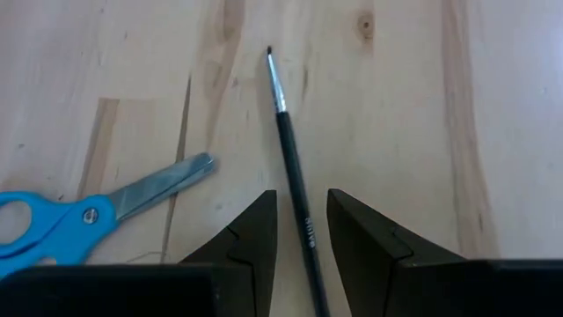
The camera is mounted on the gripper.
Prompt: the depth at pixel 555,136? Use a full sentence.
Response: The z-distance from the camera to pixel 555,136 is 12.0 centimetres.

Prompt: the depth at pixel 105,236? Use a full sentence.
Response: The z-distance from the camera to pixel 105,236 is 12.0 centimetres.

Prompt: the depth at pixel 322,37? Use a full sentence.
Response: The z-distance from the camera to pixel 322,37 is 13.7 centimetres.

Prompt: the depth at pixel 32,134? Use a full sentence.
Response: The z-distance from the camera to pixel 32,134 is 13.4 centimetres.

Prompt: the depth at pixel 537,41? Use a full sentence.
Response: The z-distance from the camera to pixel 537,41 is 13.0 centimetres.

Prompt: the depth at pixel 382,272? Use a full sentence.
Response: The z-distance from the camera to pixel 382,272 is 6.2 centimetres.

